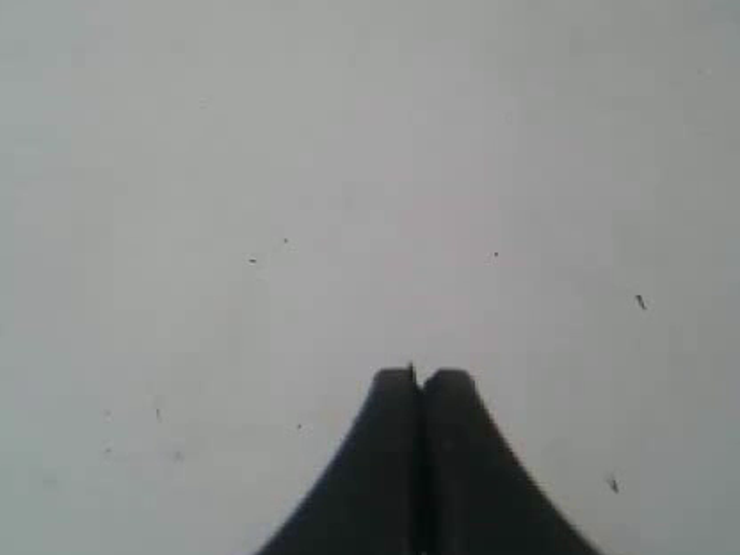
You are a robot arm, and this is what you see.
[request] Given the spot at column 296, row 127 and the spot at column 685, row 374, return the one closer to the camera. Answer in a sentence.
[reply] The spot at column 685, row 374 sits closer.
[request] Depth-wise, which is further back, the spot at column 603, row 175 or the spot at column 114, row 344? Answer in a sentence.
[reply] The spot at column 603, row 175 is more distant.
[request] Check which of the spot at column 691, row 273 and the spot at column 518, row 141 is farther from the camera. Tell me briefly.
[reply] The spot at column 518, row 141, I'd say.
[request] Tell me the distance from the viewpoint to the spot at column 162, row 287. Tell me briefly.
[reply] Estimated at 33.4 centimeters.
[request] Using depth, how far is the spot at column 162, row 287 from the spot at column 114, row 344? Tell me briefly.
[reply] About 2.9 centimeters apart.
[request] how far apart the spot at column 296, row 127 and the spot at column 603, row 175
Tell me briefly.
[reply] Estimated: 14.1 centimeters.
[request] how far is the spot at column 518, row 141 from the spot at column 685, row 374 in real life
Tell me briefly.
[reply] Straight line: 13.7 centimeters.
